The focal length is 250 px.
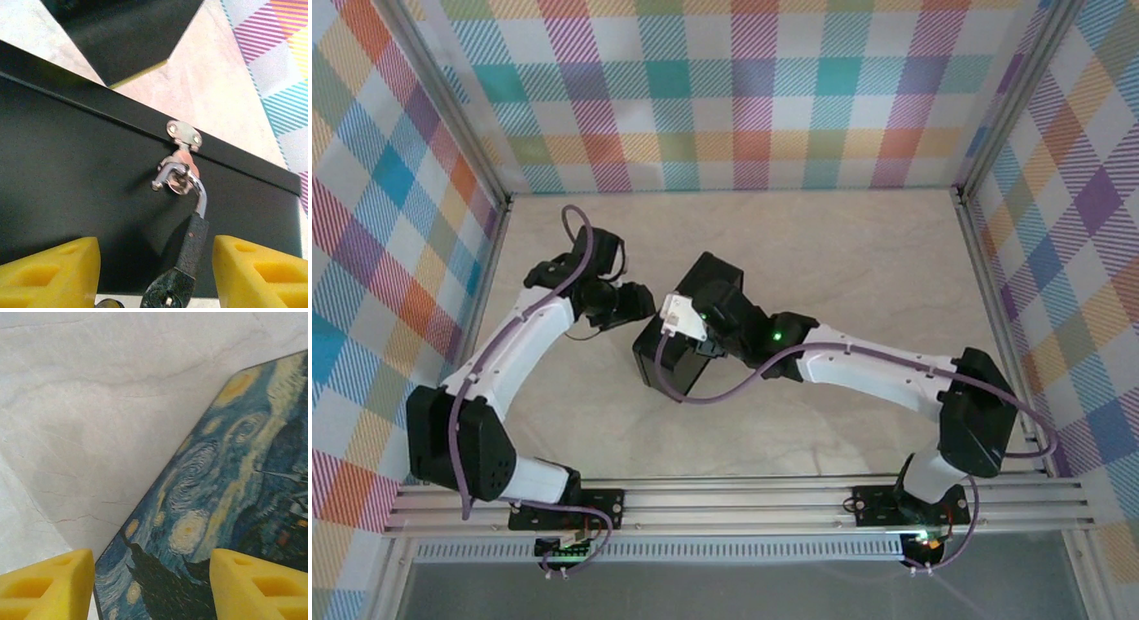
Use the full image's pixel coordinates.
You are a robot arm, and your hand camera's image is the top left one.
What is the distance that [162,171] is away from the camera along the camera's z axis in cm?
12.0

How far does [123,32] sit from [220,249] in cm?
8.2

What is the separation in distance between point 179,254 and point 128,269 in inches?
1.26

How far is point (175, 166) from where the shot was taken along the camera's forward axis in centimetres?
12.3

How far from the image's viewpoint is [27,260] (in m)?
0.07

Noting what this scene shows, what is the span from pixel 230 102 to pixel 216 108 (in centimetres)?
4.5

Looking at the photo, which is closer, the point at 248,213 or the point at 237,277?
the point at 237,277

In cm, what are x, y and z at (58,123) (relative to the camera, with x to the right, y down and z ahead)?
(-4.0, -1.3, 10.5)

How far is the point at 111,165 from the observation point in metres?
0.11

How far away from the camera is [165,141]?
0.13 m

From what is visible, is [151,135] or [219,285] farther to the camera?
[151,135]

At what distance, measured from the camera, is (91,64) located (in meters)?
0.10

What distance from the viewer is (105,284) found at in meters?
0.10

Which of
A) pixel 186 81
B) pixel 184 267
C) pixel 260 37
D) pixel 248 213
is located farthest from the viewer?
pixel 260 37

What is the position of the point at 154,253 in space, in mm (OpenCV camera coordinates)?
(0, 43, 110)

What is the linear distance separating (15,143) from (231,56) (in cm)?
51.3

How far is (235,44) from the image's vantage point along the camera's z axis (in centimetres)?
54.1
